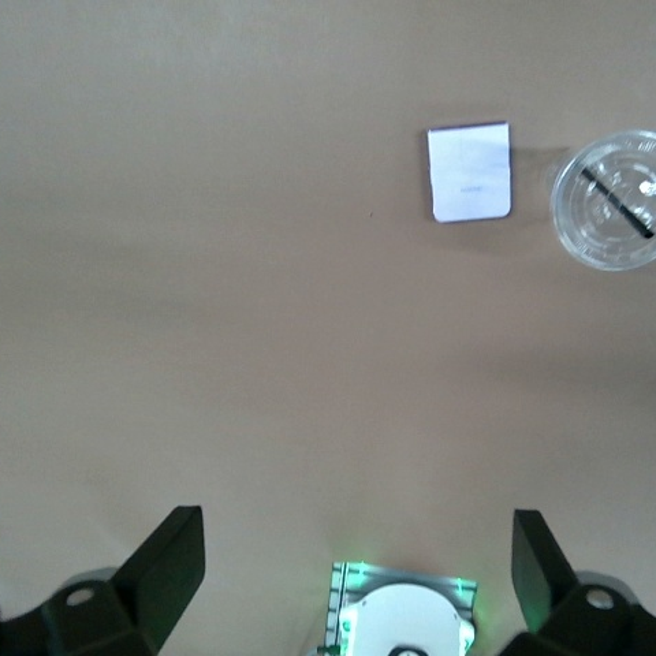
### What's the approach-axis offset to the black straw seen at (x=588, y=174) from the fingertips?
Approx. 22.4 cm.

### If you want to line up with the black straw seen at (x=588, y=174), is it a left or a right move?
Right, judging by the image.

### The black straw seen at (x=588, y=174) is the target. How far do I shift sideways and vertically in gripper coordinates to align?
It's 14.6 cm right and 14.4 cm up.

